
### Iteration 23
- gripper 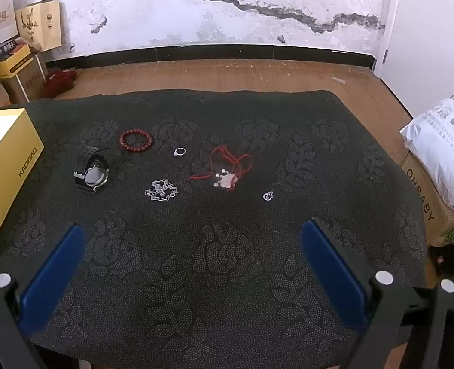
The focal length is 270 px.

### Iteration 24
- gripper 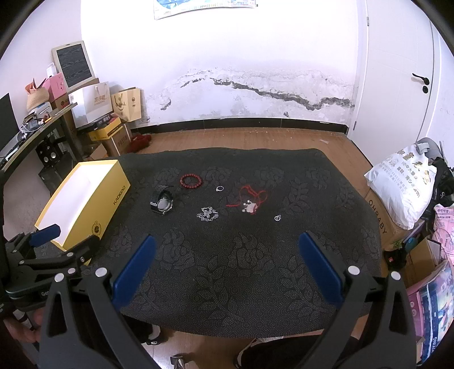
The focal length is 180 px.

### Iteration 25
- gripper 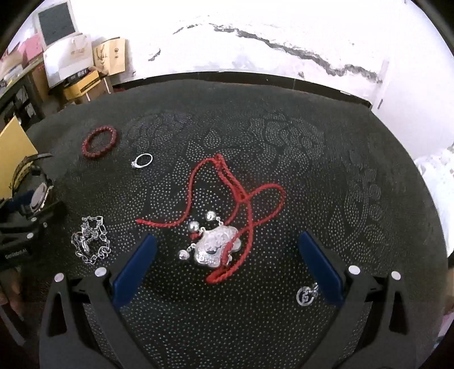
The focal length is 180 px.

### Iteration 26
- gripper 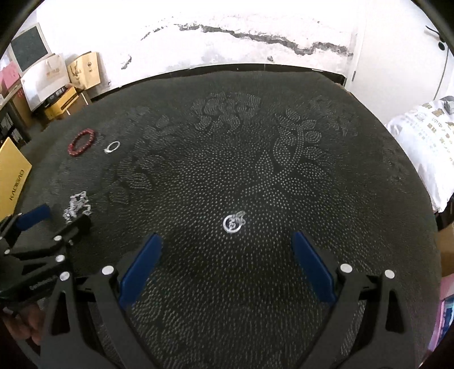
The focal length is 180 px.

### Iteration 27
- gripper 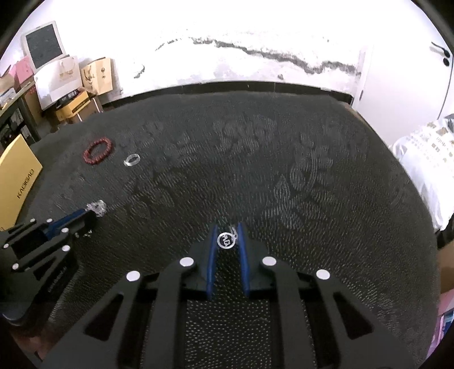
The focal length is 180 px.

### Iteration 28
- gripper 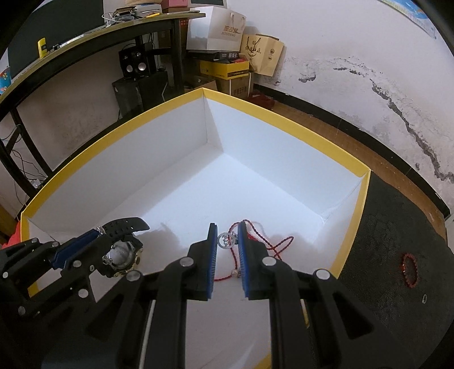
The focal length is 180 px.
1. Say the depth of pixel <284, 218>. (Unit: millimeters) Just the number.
215
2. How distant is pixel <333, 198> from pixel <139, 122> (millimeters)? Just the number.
250
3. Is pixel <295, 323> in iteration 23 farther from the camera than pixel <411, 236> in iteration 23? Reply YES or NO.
NO.
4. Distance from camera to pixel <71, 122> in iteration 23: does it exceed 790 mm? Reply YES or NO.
NO.
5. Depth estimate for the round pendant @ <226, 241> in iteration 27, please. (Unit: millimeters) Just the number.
125
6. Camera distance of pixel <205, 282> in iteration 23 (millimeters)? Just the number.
331
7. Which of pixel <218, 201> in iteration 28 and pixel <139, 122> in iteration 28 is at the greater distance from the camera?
pixel <218, 201> in iteration 28
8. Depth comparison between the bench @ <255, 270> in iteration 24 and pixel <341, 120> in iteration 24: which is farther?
pixel <341, 120> in iteration 24
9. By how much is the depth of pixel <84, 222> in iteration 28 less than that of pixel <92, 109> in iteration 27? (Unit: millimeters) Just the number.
880
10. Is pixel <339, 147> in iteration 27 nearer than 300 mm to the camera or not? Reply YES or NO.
YES.
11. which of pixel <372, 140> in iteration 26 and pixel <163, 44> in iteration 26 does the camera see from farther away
pixel <163, 44> in iteration 26
